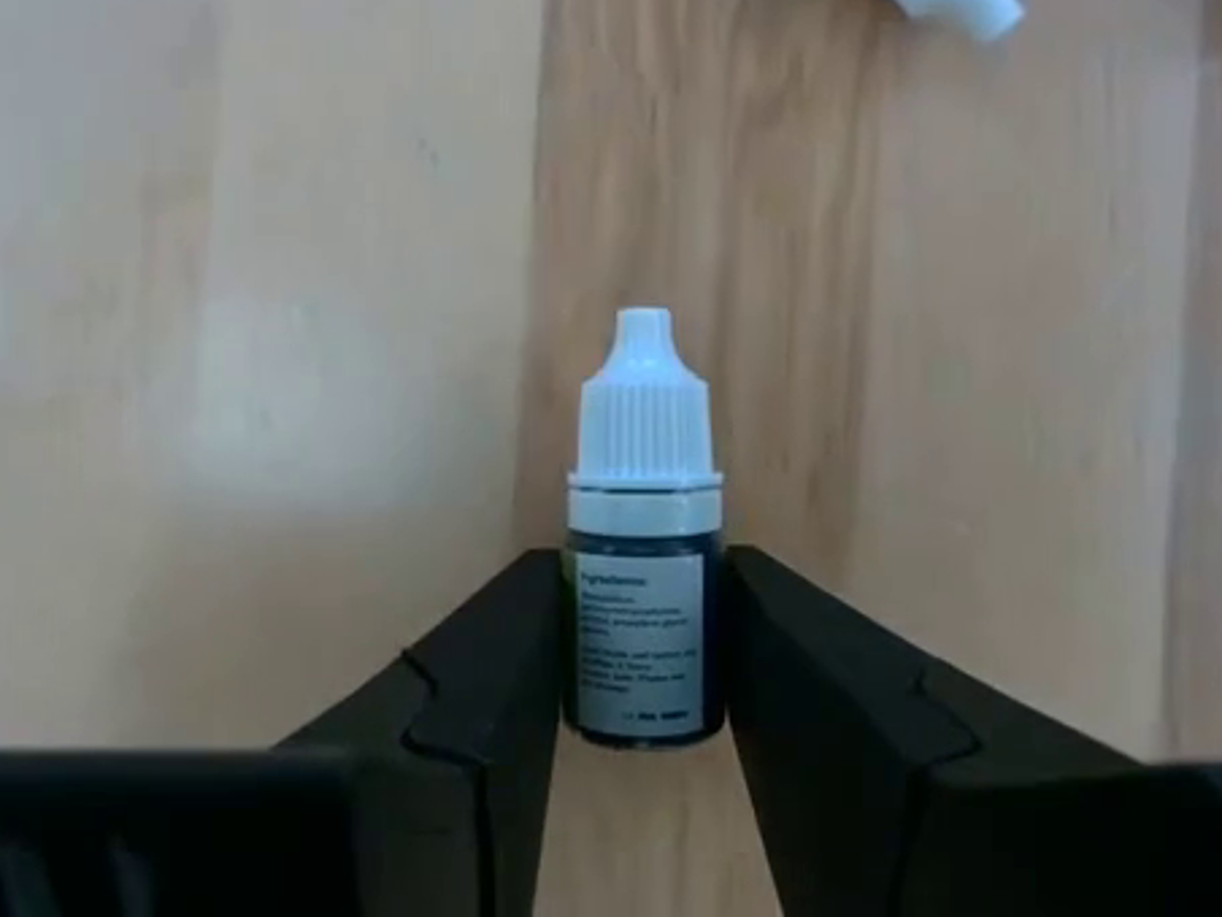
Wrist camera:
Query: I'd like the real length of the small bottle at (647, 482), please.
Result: I'd put the small bottle at (647, 482) at 4.7 centimetres.
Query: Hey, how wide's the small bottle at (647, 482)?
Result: roughly 1.6 centimetres
